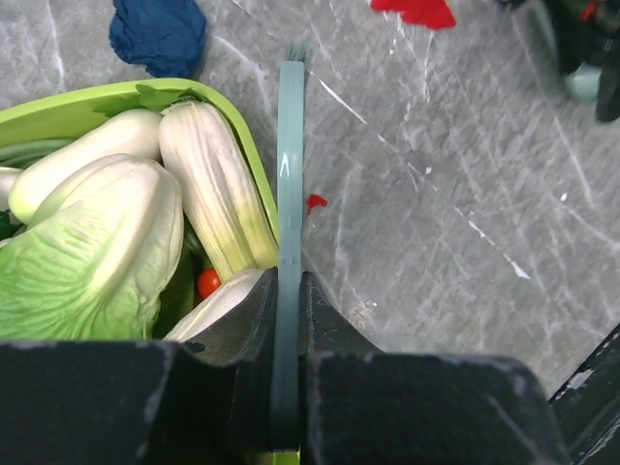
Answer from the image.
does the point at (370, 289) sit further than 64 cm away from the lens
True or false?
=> False.
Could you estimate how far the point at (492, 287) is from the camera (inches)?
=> 15.0
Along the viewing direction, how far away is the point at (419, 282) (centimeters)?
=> 37.8
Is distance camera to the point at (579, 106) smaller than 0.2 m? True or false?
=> False.
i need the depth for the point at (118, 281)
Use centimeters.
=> 23.1
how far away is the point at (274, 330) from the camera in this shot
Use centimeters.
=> 9.1
